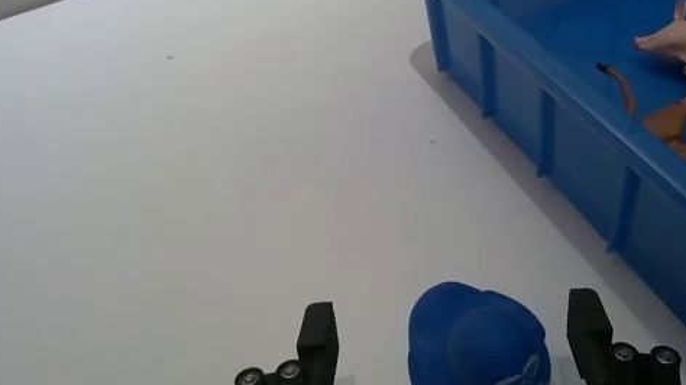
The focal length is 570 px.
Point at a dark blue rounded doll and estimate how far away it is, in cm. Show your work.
Pixel: (479, 352)
Edges: (408, 356), (549, 356)
Size in pixels = 549 - 408 = 141 px
Actual size ~ 4.3 cm
Depth = focal length * actual size / size in pixels = 570 * 4.3 / 141 = 17.4 cm
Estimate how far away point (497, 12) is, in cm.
21.8
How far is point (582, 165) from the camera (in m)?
0.213
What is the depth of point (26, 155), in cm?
29.7
